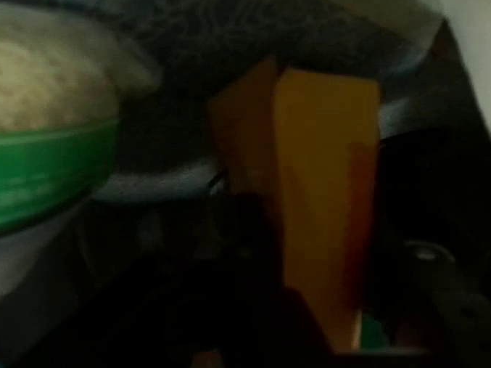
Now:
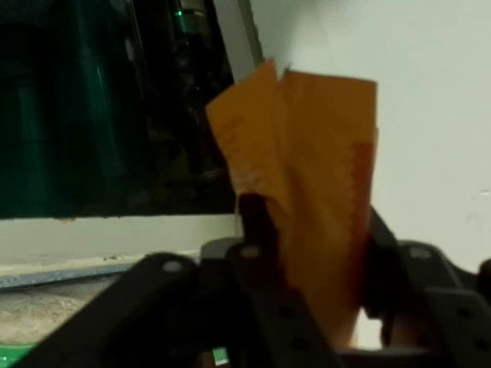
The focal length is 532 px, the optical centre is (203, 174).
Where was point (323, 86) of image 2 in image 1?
moved
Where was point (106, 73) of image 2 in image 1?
out of view
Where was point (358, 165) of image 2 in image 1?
moved
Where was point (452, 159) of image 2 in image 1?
out of view
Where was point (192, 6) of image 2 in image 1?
out of view
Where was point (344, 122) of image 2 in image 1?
moved
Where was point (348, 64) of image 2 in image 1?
out of view
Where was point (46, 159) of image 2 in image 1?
out of view
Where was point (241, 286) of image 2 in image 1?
on the gripper
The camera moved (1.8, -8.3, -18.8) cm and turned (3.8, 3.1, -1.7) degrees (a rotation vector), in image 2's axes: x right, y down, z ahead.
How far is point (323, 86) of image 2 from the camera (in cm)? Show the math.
Match in image 1: it moved, so can't triangulate
Depth ~ 14.7 cm
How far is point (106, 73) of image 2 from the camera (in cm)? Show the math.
Match in image 1: out of view, so can't triangulate
Depth ~ 52.3 cm
